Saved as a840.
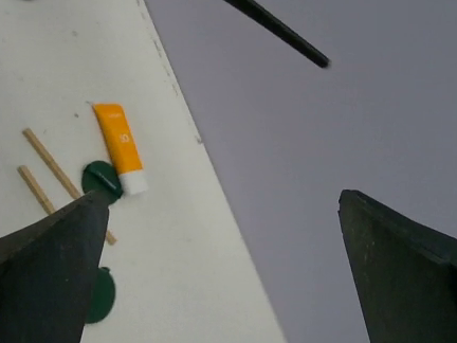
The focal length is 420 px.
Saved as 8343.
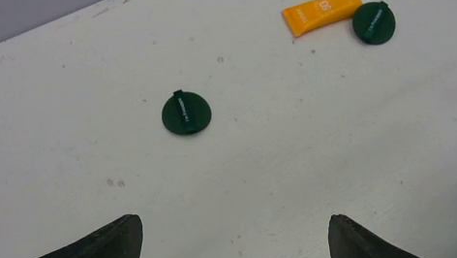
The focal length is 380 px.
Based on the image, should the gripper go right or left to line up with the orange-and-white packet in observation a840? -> Left
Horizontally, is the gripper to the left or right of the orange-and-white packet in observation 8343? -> Left
